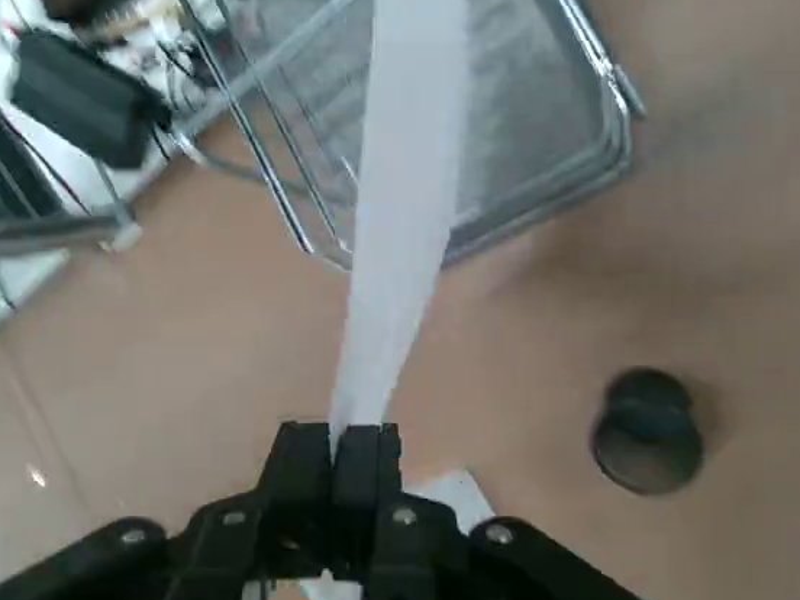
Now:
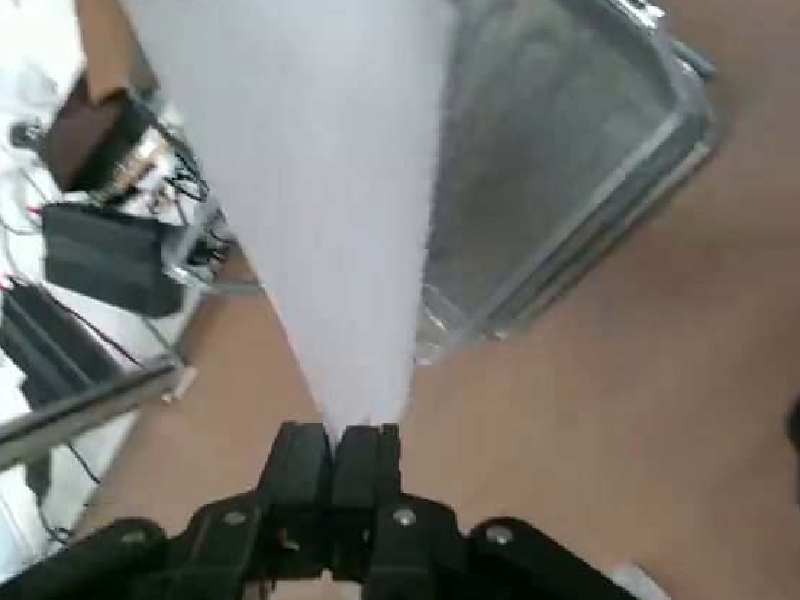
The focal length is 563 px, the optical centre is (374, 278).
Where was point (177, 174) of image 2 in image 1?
[178, 45]
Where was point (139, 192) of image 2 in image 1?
[128, 45]
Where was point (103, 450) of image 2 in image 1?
[25, 277]
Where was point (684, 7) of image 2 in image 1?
[643, 55]
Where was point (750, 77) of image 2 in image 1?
[669, 127]
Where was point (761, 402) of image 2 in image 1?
[595, 372]
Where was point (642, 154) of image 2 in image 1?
[568, 163]
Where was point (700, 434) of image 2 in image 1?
[546, 385]
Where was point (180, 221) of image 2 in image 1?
[166, 88]
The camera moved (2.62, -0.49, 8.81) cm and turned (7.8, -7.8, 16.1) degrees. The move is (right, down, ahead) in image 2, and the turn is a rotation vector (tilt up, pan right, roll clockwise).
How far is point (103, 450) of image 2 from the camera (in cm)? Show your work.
Same point in image 1: (25, 277)
Lens distortion: small
With the camera's turn undone = (25, 277) rotated by (-7.8, 7.8, -16.1) degrees = (140, 433)
Parallax in x = 140 - 103 = 37 px
Pixels from centre = 140 - 374 = -234 px
Depth = (focal length · move right - pixels from centre · move ahead) / parallax = (563 · 2.62 - (-234) · 8.81) / 37 = (1475.06 - (-2061.54)) / 37 = 3536.6 / 37 = 95.6 cm
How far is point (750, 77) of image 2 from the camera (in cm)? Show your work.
Same point in image 1: (669, 127)
Lens distortion: small
With the camera's turn undone = (669, 127) rotated by (-7.8, 7.8, -16.1) degrees = (713, 108)
Parallax in x = 713 - 750 = -37 px
Pixels from centre = 713 - 374 = 339 px
Depth = (focal length · move right - pixels from centre · move ahead) / parallax = (563 · 2.62 - 339 · 8.81) / (-37) = (1475.06 - 2986.59) / (-37) = -1511.53 / (-37) = 40.9 cm
